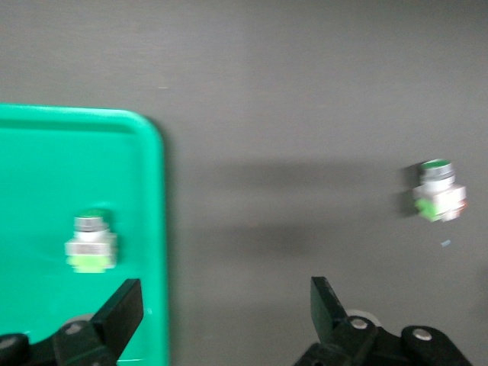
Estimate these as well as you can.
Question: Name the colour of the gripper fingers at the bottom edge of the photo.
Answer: Black

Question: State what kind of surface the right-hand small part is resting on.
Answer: A plain grey, flat surface

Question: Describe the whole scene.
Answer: Two black gripper fingers reach in from the bottom of a slightly blurry view of a grey surface. A green tray is on the left with a small part in it that has a silver collar and a white and light green base. A similar part with a green top sits outside the tray on the right.

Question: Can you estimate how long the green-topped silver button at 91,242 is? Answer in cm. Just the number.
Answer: 6.7

